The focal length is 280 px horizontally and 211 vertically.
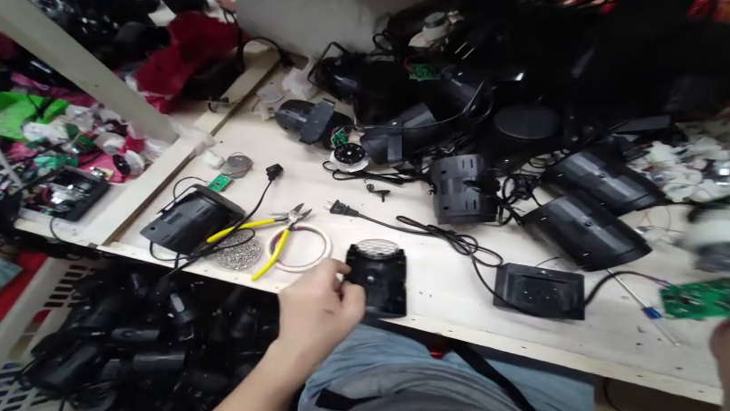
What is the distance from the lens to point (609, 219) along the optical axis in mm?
316

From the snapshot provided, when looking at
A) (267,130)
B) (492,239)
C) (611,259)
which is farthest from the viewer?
(267,130)

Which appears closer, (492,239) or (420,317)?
(420,317)

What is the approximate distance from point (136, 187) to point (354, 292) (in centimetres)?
45.9

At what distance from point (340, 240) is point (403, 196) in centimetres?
13.1

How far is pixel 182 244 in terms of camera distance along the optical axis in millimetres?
354

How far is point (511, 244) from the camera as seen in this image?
0.376m

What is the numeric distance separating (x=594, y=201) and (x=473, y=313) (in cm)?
21.8

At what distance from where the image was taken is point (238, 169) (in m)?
0.472

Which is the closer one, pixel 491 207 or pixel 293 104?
pixel 491 207

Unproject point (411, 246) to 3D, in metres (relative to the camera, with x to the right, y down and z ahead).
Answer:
(0.064, 0.078, 0.386)

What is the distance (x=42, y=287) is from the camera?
28.28 inches

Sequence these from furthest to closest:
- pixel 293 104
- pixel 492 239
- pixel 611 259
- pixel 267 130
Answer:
1. pixel 267 130
2. pixel 293 104
3. pixel 492 239
4. pixel 611 259

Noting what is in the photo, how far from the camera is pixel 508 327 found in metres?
0.316

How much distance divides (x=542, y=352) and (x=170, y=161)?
25.82 inches

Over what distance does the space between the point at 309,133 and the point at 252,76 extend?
12.75 inches

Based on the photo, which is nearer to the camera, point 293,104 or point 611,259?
point 611,259

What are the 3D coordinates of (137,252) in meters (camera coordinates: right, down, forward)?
(-0.360, 0.099, 0.414)

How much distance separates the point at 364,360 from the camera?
15.76 inches

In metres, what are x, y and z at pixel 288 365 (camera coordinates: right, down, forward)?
(-0.071, 0.197, 0.236)

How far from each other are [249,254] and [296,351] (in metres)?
0.199

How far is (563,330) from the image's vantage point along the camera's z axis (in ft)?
1.030

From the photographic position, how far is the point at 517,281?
0.316 meters
